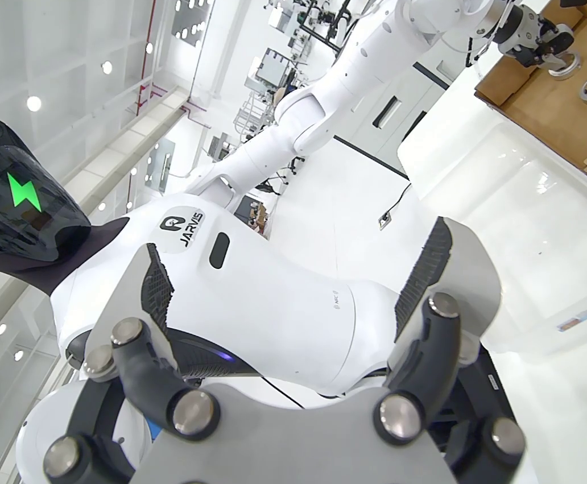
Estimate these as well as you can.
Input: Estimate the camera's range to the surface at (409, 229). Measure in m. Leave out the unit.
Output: 1.69
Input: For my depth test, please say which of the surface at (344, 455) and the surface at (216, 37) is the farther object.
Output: surface at (216, 37)
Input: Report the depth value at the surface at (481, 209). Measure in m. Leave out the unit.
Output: 0.49
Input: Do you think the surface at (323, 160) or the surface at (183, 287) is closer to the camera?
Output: surface at (183, 287)
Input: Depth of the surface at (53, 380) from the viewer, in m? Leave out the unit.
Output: 3.92
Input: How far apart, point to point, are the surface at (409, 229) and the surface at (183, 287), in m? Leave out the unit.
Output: 1.59
